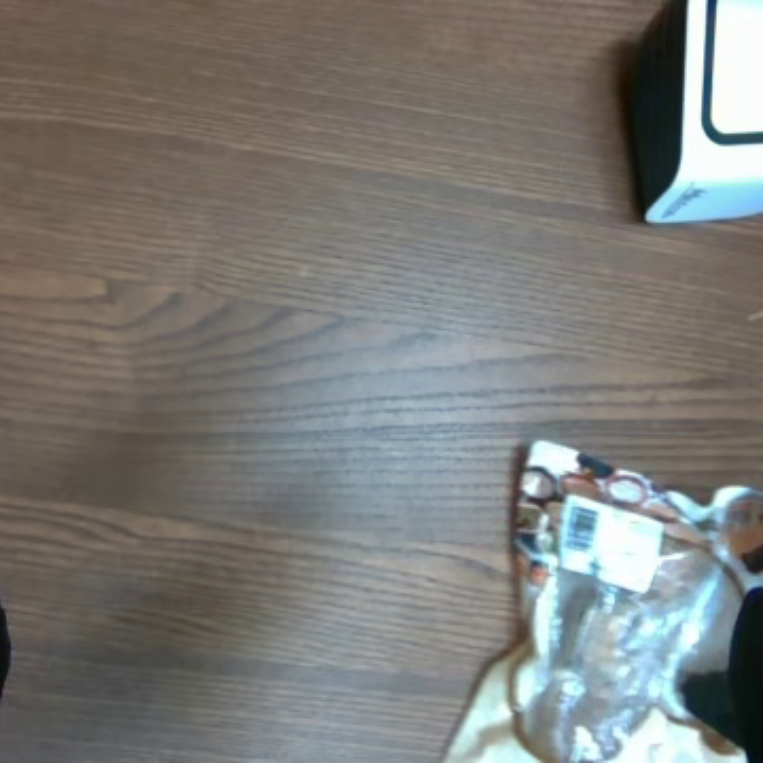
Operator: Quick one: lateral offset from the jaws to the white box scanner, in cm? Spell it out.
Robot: Twenty centimetres to the right.
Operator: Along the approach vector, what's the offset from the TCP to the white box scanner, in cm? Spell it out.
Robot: Thirty-three centimetres.
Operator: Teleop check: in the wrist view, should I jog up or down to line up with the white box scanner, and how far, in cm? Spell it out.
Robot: Six centimetres up.
